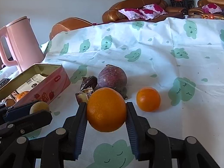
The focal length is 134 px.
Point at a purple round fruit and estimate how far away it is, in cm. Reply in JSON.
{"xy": [111, 78], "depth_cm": 21.1}
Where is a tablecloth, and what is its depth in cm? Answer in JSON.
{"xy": [200, 74], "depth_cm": 20.9}
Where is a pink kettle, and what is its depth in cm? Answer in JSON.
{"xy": [16, 44], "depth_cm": 44.9}
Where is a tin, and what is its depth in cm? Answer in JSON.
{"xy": [51, 84], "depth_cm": 26.3}
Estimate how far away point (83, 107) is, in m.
0.109
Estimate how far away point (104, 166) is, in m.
0.124
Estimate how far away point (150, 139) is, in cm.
7.0
